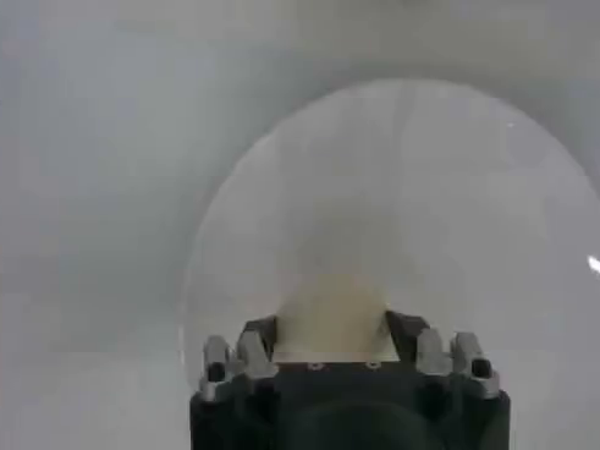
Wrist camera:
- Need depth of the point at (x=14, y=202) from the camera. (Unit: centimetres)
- 24.1 cm
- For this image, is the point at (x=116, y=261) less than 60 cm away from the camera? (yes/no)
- Yes
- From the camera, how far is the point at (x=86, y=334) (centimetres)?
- 24.6 cm
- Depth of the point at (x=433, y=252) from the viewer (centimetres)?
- 28.1 cm
